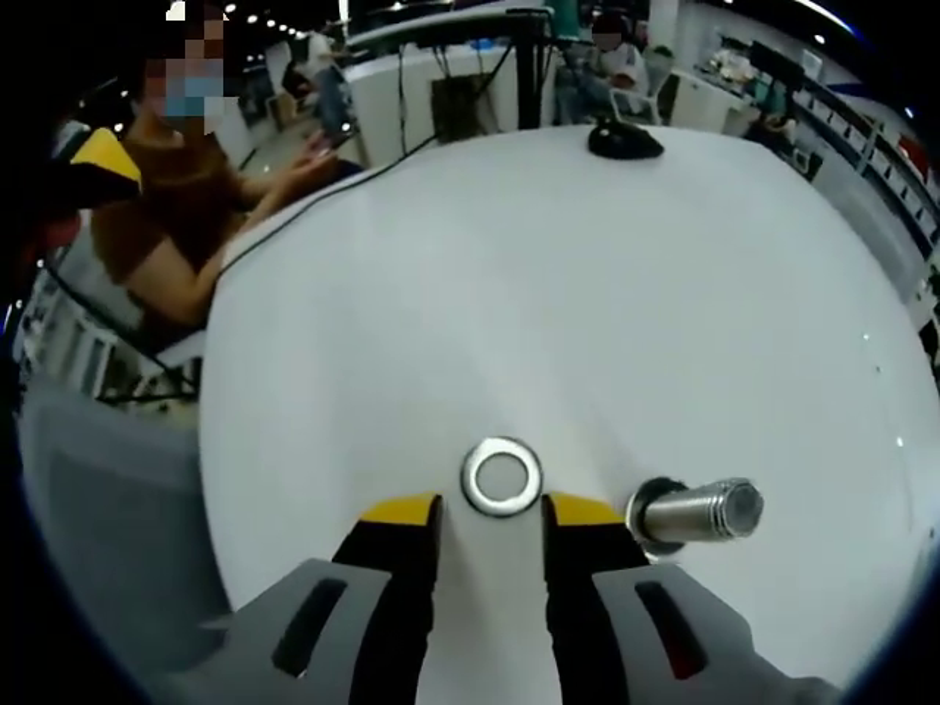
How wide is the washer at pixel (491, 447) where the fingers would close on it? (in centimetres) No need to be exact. 4
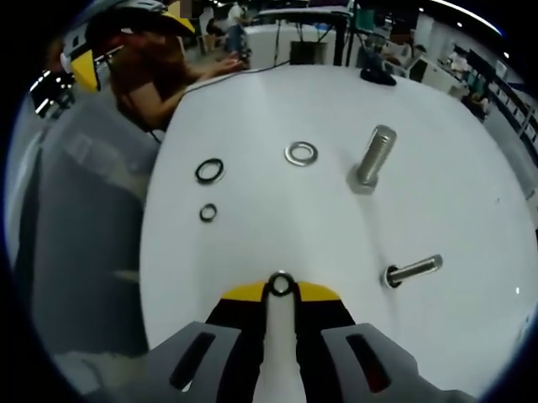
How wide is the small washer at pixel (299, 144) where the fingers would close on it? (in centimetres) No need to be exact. 4
